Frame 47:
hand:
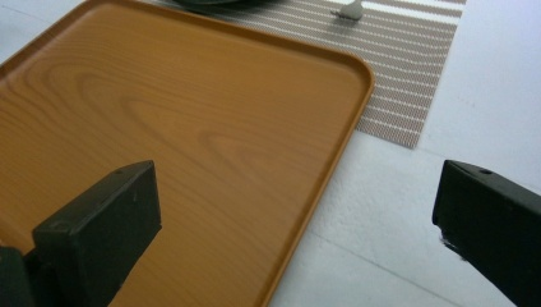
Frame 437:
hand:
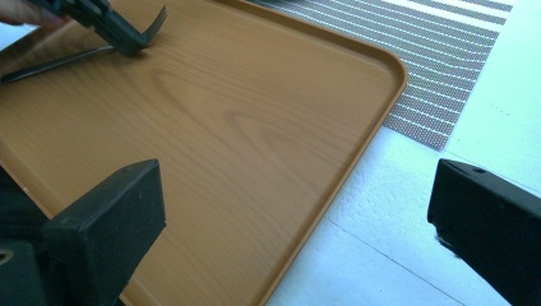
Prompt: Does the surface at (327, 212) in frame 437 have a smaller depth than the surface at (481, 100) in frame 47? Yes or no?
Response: yes

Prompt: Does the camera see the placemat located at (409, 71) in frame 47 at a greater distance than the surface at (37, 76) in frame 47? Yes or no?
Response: no

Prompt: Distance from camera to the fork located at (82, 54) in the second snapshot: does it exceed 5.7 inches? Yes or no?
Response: yes

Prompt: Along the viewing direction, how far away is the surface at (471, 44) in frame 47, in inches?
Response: about 9.8 inches

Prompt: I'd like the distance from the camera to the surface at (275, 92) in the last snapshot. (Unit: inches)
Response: about 9.5 inches

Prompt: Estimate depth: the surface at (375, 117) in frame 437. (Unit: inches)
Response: about 8.6 inches

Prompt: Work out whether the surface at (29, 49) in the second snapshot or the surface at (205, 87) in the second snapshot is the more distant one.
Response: the surface at (29, 49) in the second snapshot

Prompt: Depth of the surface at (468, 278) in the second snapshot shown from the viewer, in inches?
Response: about 6.3 inches

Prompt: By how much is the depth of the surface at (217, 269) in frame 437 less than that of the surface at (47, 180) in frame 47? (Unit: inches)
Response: 2.3 inches

